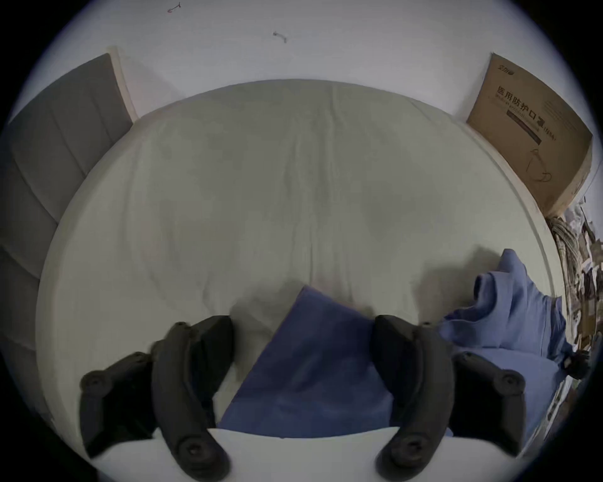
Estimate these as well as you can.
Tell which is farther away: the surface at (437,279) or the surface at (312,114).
Out of the surface at (437,279) and the surface at (312,114), the one further from the camera is the surface at (312,114).
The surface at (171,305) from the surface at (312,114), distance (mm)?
As the crow flies, the surface at (171,305) to the surface at (312,114) is 295 mm.
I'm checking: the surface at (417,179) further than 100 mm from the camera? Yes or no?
Yes.
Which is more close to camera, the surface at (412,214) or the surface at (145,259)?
Between the surface at (412,214) and the surface at (145,259), the one that comes first in depth is the surface at (145,259).
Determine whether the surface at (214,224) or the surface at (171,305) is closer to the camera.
Checking the surface at (214,224) against the surface at (171,305), the one with less depth is the surface at (171,305).
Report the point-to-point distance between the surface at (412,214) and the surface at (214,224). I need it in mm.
Between the surface at (412,214) and the surface at (214,224), the distance is 162 mm.
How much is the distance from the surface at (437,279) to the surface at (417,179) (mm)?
The direct distance between the surface at (437,279) and the surface at (417,179) works out to 114 mm.
